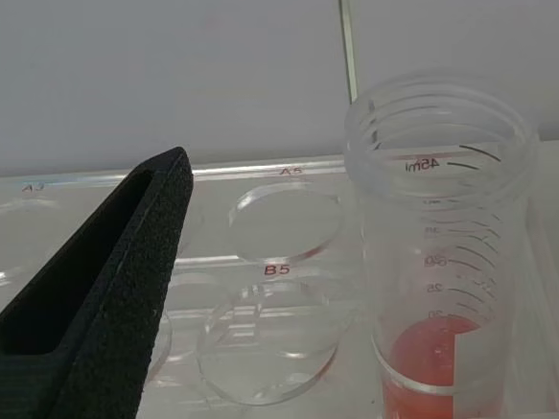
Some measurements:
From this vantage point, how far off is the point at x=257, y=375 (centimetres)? 21.9
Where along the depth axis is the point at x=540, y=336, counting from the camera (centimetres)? 22.3
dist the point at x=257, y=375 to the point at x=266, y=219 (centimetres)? 7.9
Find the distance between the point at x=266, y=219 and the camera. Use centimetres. 27.7
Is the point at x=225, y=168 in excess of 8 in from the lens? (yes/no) Yes.
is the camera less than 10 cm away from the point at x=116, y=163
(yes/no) No.
